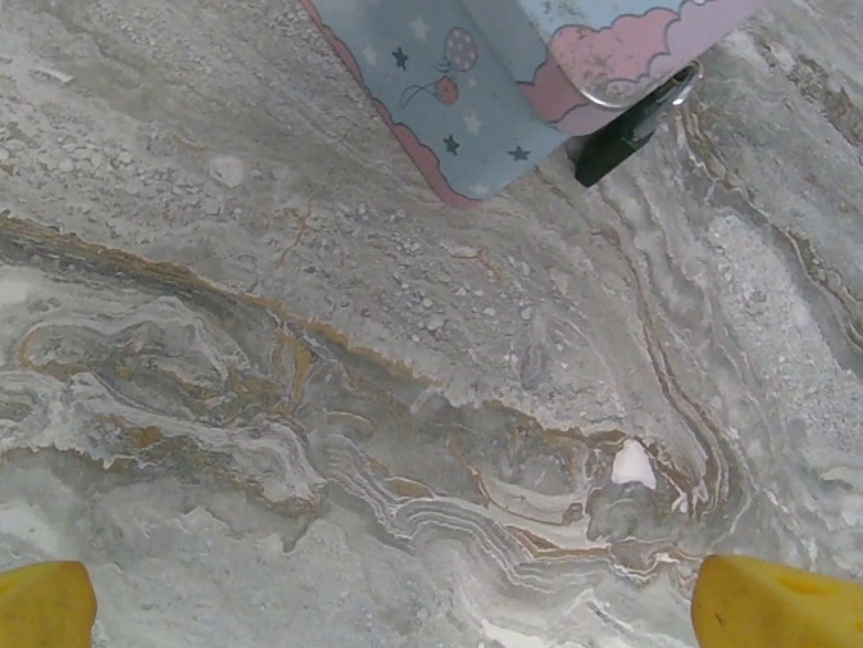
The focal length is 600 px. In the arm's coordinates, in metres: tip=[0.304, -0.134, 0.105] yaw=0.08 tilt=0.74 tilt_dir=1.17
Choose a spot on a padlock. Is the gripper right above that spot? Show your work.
Padlock: pixel (630, 130)
Going straight down, the gripper lands at: (269, 544)
Offset right in the picture ≈ 0.118 m
Offset up in the picture ≈ 0.141 m
Picture right, in the arm's axes = (cos(yaw), sin(yaw)) = (cos(0.08), sin(0.08)) = (0.997, 0.080)
Picture up, in the arm's axes = (-sin(yaw), cos(yaw)) = (-0.080, 0.997)
Move = offset right × picture right + offset up × picture up = 0.118 × (0.997, 0.080) + 0.141 × (-0.080, 0.997) = (0.106, 0.150) m
Target = tip + move = (0.304, -0.134) + (0.106, 0.150) = (0.410, 0.016) m
Distance to move = √(0.106² + 0.150²) = 0.184 m
Lined up (within 0.02 m)? 0.184 ≥ 0.02, so no
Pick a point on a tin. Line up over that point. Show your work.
Tin: pixel (495, 75)
Going straight down, the gripper lands at: (269, 544)
Offset right in the picture ≈ 0.043 m
Offset up in the picture ≈ 0.124 m
Picture right, in the arm's axes = (cos(yaw), sin(yaw)) = (cos(0.08), sin(0.08)) = (0.997, 0.080)
Picture up, in the arm's axes = (-sin(yaw), cos(yaw)) = (-0.080, 0.997)
Move = offset right × picture right + offset up × picture up = 0.043 × (0.997, 0.080) + 0.124 × (-0.080, 0.997) = (0.033, 0.127) m
Target = tip + move = (0.304, -0.134) + (0.033, 0.127) = (0.337, -0.007) m
Distance to move = √(0.033² + 0.127²) = 0.131 m
Lined up to begin with (within 0.02 m)? 0.131 ≥ 0.02, so no
